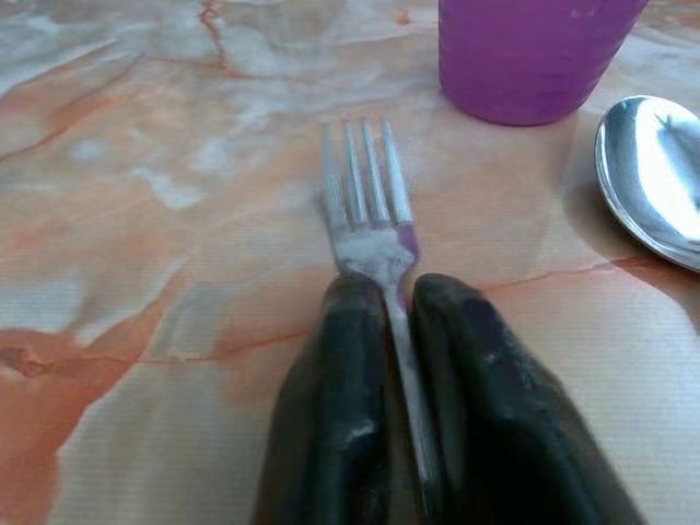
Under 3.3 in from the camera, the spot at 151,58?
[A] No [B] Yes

[A]

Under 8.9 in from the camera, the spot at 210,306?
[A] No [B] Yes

[B]

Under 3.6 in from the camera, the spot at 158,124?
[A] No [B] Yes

[A]

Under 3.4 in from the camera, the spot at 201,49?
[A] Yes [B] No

[B]

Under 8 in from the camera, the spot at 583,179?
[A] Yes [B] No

[A]

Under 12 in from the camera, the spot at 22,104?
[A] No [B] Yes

[B]

